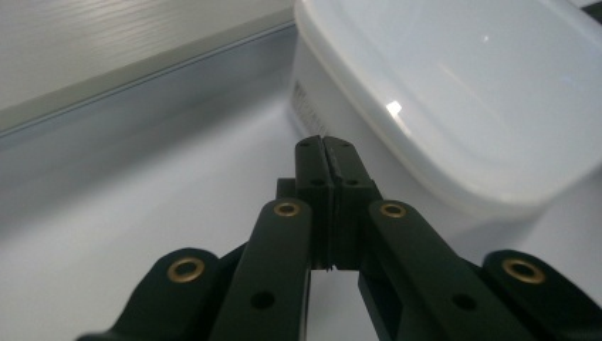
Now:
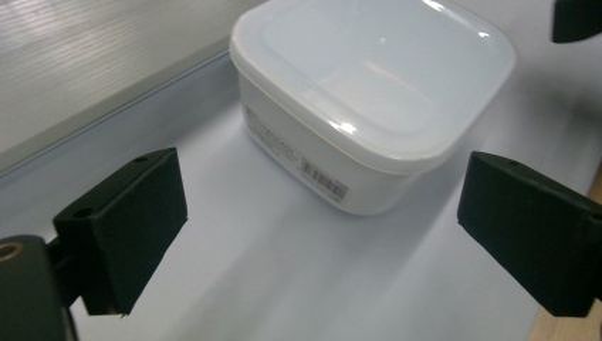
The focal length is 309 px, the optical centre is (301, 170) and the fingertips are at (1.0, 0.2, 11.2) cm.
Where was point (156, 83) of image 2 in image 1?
[196, 52]
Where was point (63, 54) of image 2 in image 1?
[94, 1]
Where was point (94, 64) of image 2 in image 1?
[128, 18]
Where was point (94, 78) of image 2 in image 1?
[126, 35]
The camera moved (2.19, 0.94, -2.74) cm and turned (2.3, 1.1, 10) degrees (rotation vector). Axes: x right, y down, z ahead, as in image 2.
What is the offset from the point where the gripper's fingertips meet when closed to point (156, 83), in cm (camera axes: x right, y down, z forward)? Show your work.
Same point in image 1: (196, 52)
Lens distortion: small
Corrected for the turn = (196, 52) rotated by (-2.3, -1.1, -10) degrees = (173, 85)
Shift in x = 173 - 156 = 17 px
Pixels from centre = 173 - 301 = -128 px
Depth = (focal length × move right - pixels from centre × move ahead) / shift = (309 × 2.19 - (-128) × (-2.74)) / 17 = (676.71 - 350.72) / 17 = 325.99 / 17 = 19.2 cm
Right of the camera = (x - centre x) × depth / focal length = (156 - 301) × 19.2 / 309 = -9.0 cm
Down from the camera = (y - centre y) × depth / focal length = (83 - 170) × 19.2 / 309 = -5.4 cm
From the fingertips = (right, down, depth) - fingertips = (-9.0, -5.4, 19.2) - (1.0, 0.2, 11.2) = (-10.0, -5.6, 8.0) cm
Between the fingers? no
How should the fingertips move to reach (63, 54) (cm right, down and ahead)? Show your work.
Same point in image 1: (94, 1)
Lens distortion: small
Corrected for the turn = (94, 1) rotated by (-2.3, -1.1, -10) degrees = (64, 53)
Shift in x = 64 - 63 = 1 px, too small to triangulate
Estimated depth ≈ 18.6 cm
Right of the camera ≈ -14.5 cm
Down from the camera ≈ -7.1 cm
From the fingertips = (right, down, depth) - fingertips = (-14.5, -7.1, 18.6) - (1.0, 0.2, 11.2) = (-15.5, -7.3, 7.4) cm
Between the fingers? no
